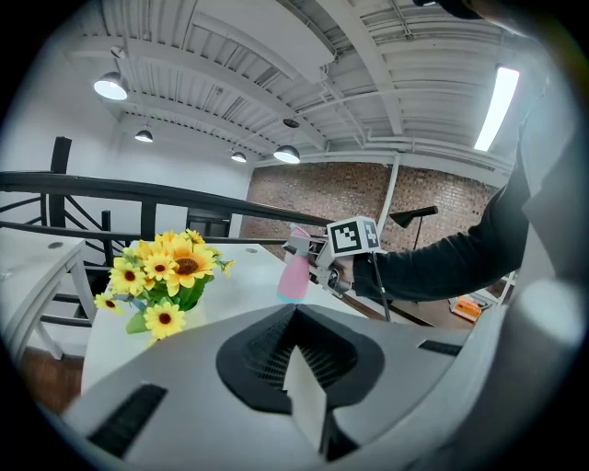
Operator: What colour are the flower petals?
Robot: Bright yellow
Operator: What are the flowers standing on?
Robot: They are on a white table.
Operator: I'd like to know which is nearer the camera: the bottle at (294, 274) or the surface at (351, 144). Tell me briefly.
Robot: the bottle at (294, 274)
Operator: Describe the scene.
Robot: A person in a dark sleeve holds a gripper device with a black-and-white marker on it, next to a pink spray bottle. A bunch of artificial-looking sunflowers sits nearby, with a dark railing and a brick wall behind. Lamps hang from the ceiling above.
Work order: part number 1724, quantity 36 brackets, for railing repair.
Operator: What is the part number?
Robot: The part number is 1724.
